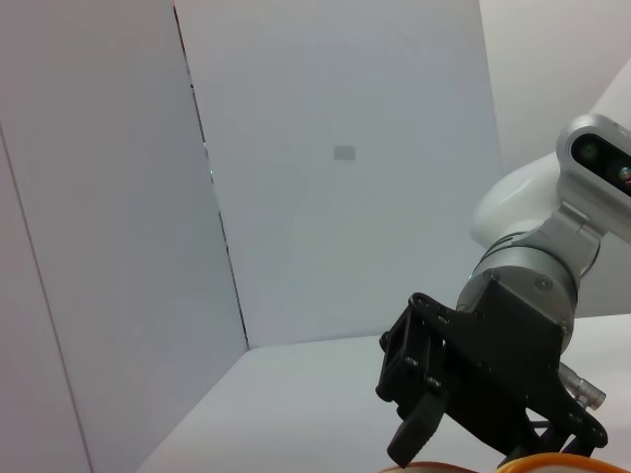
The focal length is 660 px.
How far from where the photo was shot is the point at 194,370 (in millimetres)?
839

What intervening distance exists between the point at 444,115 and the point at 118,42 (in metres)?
0.42

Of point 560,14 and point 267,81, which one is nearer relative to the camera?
point 267,81

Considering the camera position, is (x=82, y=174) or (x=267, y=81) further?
(x=267, y=81)

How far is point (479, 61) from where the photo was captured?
0.86m

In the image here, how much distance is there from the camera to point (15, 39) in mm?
618

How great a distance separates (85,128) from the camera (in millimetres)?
698

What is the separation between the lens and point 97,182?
0.70m

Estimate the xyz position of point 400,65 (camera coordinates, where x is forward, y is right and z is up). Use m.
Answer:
(0.884, 0.113, 0.226)

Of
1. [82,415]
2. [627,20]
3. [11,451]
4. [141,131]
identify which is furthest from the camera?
[627,20]

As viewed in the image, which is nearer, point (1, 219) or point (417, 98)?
point (1, 219)

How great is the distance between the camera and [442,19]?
86.1 centimetres

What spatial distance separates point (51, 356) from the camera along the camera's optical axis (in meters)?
0.60

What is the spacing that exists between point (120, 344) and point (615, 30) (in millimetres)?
1375

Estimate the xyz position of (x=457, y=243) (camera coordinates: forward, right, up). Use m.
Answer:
(0.912, 0.195, -0.009)

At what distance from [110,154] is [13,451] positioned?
331 mm

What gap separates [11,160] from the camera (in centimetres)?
58.7

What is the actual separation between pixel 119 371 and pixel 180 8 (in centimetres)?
52.1

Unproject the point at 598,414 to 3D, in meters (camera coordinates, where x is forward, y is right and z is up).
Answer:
(0.621, 0.262, -0.166)

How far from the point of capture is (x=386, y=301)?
0.95 meters

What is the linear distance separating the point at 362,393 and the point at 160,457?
234mm

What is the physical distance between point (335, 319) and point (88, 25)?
0.51 meters

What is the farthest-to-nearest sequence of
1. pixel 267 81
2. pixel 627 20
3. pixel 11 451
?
pixel 627 20, pixel 267 81, pixel 11 451
